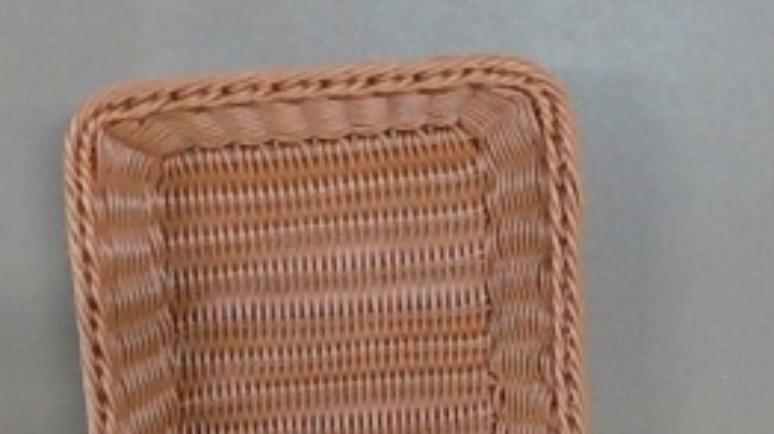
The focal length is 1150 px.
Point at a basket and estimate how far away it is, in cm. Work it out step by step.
Position in the image: (323, 258)
Edges: (93, 425), (582, 388)
Size in pixels = sqrt((582 - 93)^2 + (425 - 388)^2) = 490 px
True size ≈ 23.8 cm
Depth = focal length * true size / size in pixels = 1150 * 23.8 / 490 = 55.9 cm
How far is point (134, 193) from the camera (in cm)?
57.7
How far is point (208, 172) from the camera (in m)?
0.591
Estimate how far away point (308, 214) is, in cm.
59.4
